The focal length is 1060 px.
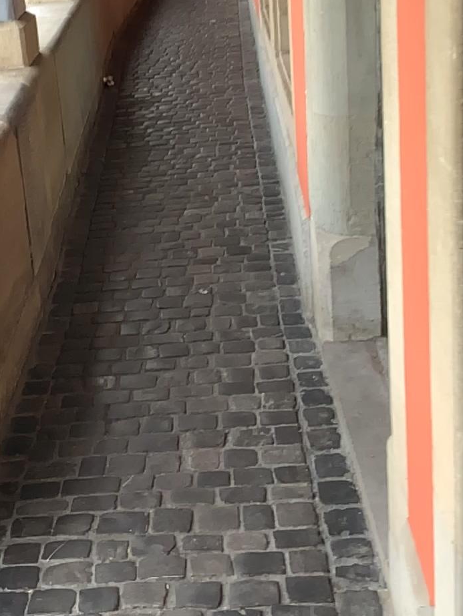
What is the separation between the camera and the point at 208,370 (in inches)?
130

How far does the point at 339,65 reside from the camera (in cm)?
299

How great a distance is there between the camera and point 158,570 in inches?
96.4

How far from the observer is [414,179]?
1.70 meters

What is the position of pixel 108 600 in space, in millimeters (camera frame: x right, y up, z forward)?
(-267, -626, 2366)

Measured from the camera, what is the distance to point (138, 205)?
4719mm

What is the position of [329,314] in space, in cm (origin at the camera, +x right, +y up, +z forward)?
(29, -2, 327)

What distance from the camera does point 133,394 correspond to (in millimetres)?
3193

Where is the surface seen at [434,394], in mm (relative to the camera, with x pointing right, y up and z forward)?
(313, -132, 1710)

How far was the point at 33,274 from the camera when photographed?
3.68 metres

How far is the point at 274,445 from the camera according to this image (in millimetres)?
2902

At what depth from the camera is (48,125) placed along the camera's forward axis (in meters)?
4.11
